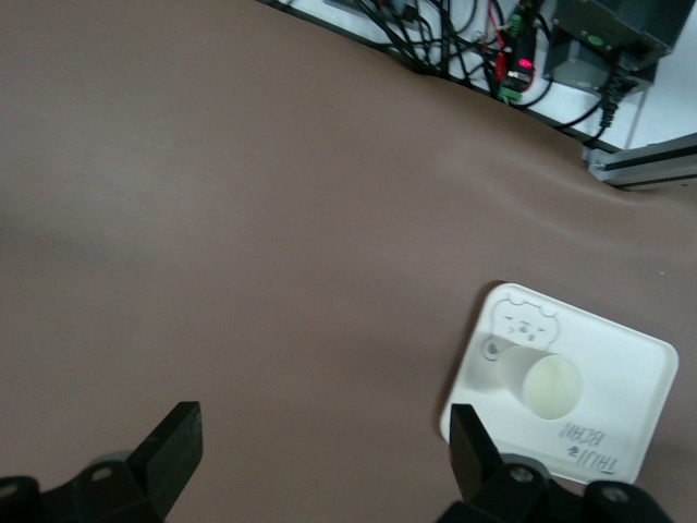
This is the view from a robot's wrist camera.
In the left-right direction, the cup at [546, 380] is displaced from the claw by 22.3cm to the right.
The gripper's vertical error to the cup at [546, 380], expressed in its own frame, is 8.9cm down.
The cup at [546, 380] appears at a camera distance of 46.0cm.
